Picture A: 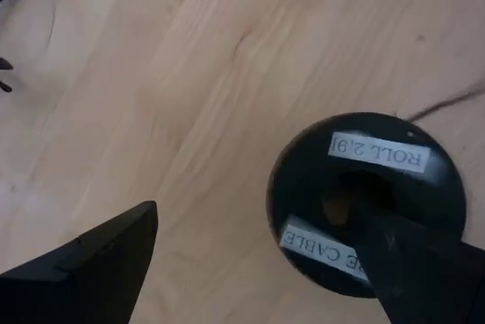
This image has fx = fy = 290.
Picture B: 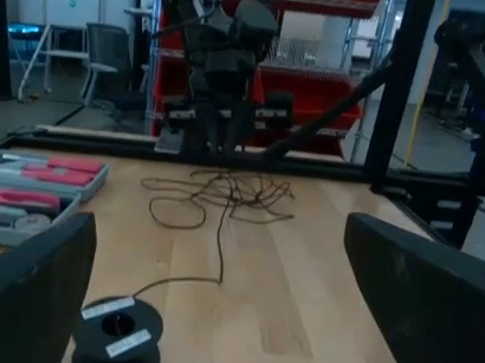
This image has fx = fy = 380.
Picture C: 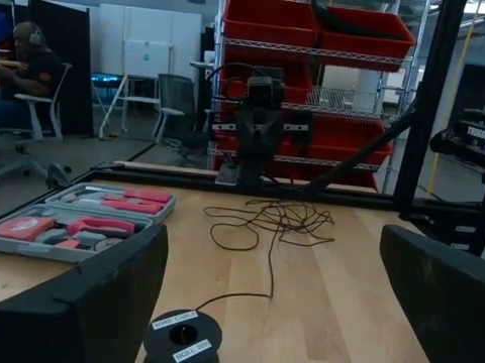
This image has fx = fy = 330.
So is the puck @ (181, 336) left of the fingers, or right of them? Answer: left
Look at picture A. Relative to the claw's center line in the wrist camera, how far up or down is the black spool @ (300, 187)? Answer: 0.3 cm up
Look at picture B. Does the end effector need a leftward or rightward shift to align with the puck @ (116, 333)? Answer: left
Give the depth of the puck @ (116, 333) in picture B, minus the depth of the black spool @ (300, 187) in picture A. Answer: 15.6 cm
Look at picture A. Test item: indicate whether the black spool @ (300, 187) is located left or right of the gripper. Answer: right
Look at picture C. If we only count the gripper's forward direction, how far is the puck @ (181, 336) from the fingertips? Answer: roughly 12.8 cm
